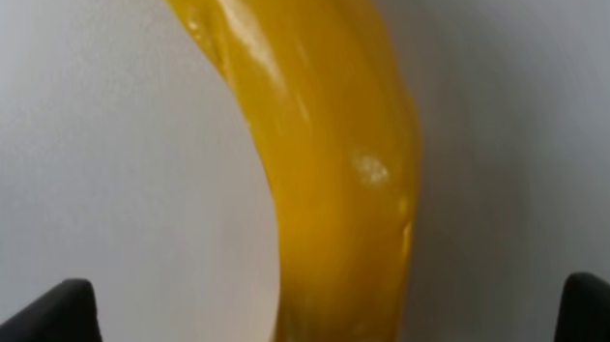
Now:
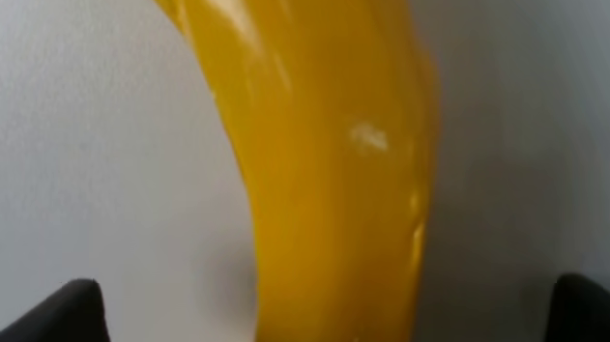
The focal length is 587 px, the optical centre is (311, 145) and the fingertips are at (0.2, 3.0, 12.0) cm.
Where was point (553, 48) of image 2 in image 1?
[510, 85]
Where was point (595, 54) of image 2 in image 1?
[543, 90]
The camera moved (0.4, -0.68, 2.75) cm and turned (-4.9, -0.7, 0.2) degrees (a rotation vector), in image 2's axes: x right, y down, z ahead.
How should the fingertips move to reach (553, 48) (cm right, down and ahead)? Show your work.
In image 1: (510, 85)
Lens distortion: small
With the camera's turn undone = (510, 85) rotated by (4.9, 0.7, -0.2) degrees = (520, 33)
Disparity in x = 520 - 553 = -33 px
Pixels from centre = 520 - 311 = 209 px
Depth = (focal length * move right - pixels from centre * move ahead) / disparity = (587 * 0.4 - 209 * 2.75) / (-33) = (234.8 - 574.75) / (-33) = -339.95 / (-33) = 10.3 cm
Right of the camera = (x - centre x) * depth / focal length = (553 - 311) * 10.3 / 587 = 4.2 cm
Down from the camera = (y - centre y) * depth / focal length = (48 - 145) * 10.3 / 587 = -1.7 cm
Offset = (right, down, depth) - fingertips = (4.2, -1.7, 10.3) - (0.2, 3.0, 12.0) = (4.0, -4.7, -1.7) cm
Would the fingertips close on that exact spot? no
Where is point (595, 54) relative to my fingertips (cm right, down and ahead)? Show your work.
In image 1: (543, 90)
Lens distortion: small
With the camera's turn undone = (543, 90) rotated by (4.9, 0.7, -0.2) degrees = (554, 38)
Disparity in x = 554 - 595 = -41 px
Pixels from centre = 554 - 311 = 243 px
Depth = (focal length * move right - pixels from centre * move ahead) / disparity = (587 * 0.4 - 243 * 2.75) / (-41) = (234.8 - 668.25) / (-41) = -433.45 / (-41) = 10.6 cm
Right of the camera = (x - centre x) * depth / focal length = (595 - 311) * 10.6 / 587 = 5.1 cm
Down from the camera = (y - centre y) * depth / focal length = (54 - 145) * 10.6 / 587 = -1.6 cm
Offset = (right, down, depth) - fingertips = (5.1, -1.6, 10.6) - (0.2, 3.0, 12.0) = (4.9, -4.6, -1.4) cm
Would the fingertips close on that exact spot? no
